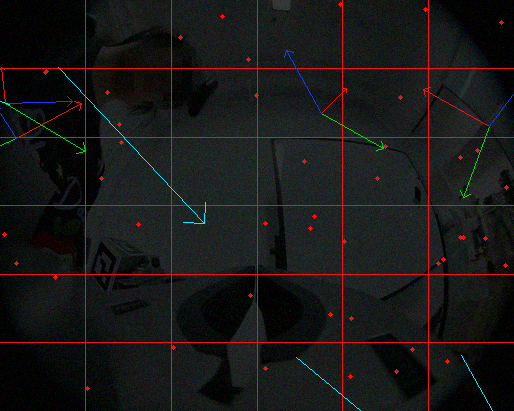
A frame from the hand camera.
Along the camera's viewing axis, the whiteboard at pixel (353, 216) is 0.425 m out.
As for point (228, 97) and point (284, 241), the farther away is point (228, 97).
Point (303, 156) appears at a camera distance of 0.560 m.
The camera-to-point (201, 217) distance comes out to 0.784 m.
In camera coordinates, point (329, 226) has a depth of 0.421 m.
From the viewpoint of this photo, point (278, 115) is 1.245 m away.
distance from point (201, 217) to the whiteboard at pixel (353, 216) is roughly 0.858 m
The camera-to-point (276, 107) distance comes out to 1.345 m.
